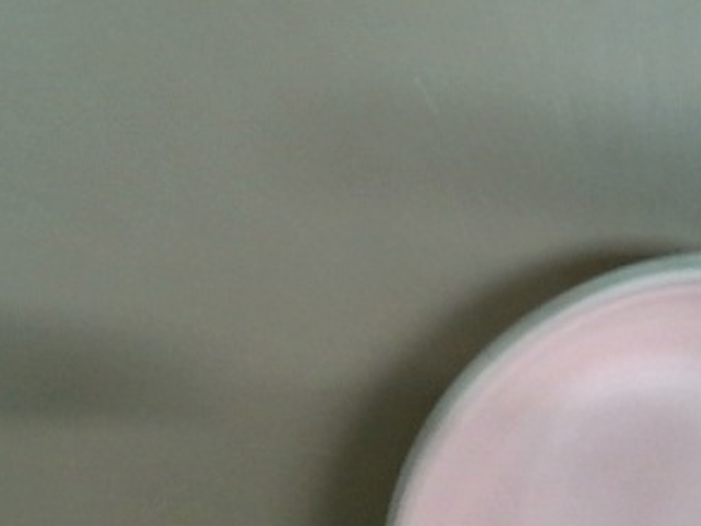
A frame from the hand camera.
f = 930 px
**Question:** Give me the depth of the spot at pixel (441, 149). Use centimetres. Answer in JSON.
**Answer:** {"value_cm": 28.2}

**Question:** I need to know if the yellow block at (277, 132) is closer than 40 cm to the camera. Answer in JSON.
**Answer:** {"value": null}

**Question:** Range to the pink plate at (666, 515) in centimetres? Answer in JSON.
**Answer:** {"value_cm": 30.3}

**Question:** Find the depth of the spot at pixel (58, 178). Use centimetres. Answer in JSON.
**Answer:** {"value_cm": 27.1}

